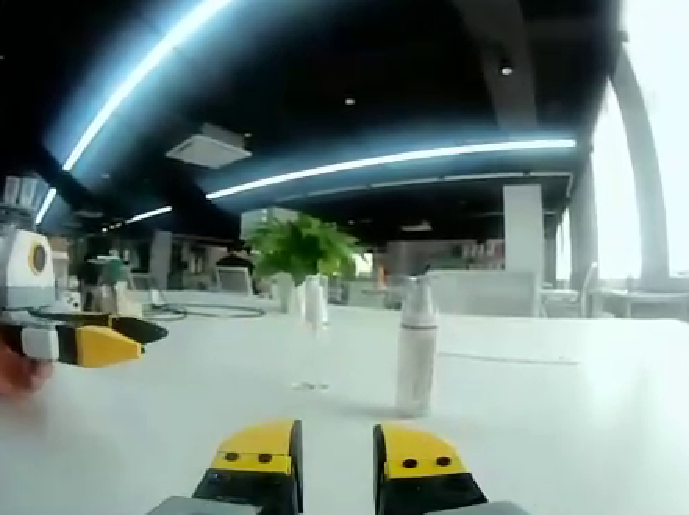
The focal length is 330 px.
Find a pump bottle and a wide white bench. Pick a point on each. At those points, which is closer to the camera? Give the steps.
Pump bottle: pixel (416, 347), depth ≈ 27.1 cm
Wide white bench: pixel (585, 426), depth ≈ 20.4 cm
Compare the depths: 20.4 < 27.1
Closer: wide white bench
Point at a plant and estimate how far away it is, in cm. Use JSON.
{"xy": [300, 248], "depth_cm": 96.8}
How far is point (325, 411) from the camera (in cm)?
28.4
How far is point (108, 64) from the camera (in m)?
2.020
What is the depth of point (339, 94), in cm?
291.6
